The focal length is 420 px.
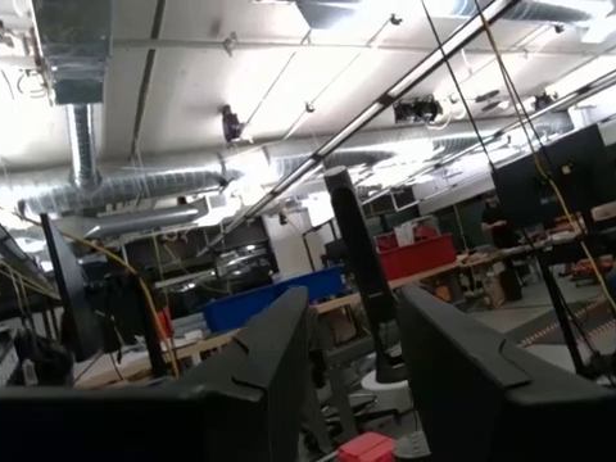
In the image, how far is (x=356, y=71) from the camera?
4.013 m

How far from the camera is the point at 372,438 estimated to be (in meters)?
0.420

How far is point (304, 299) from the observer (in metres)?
0.096

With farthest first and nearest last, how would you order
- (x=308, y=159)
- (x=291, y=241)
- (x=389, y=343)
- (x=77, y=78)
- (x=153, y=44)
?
(x=291, y=241) > (x=308, y=159) > (x=153, y=44) > (x=77, y=78) > (x=389, y=343)

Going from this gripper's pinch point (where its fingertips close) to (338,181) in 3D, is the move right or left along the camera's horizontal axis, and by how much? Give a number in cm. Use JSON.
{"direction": "right", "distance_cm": 12.7}

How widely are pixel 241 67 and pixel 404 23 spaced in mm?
1417

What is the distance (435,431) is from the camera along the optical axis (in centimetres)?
8.1

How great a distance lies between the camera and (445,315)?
0.280 feet

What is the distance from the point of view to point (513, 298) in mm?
5316

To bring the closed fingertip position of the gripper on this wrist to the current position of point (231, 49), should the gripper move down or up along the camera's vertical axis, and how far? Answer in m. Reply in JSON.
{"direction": "up", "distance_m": 1.395}

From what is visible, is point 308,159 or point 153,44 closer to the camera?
point 153,44

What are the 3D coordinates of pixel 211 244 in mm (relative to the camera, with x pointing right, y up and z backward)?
(-1214, -170, -5277)

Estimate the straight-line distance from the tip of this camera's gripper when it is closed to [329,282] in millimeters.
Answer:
2732

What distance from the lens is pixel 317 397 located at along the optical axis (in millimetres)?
2649

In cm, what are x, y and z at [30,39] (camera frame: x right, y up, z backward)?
(-160.1, 110.6, -241.3)

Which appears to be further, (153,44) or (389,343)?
(153,44)

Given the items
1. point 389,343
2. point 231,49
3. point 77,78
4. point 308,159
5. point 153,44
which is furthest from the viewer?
point 308,159

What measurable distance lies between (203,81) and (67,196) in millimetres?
1697

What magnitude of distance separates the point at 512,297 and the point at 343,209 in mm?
4319

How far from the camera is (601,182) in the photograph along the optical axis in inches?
83.33

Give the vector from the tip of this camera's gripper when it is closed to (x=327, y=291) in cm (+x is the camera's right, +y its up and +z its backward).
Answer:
(12.2, -38.7, -268.4)

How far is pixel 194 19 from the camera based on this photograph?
2831mm

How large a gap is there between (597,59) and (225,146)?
4.446 meters

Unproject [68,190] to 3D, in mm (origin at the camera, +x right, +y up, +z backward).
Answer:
(-2203, 372, -3858)

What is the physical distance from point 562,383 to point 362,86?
4.540m

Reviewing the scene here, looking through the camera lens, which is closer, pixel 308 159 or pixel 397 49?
pixel 397 49

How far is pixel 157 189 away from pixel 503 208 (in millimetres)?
3296
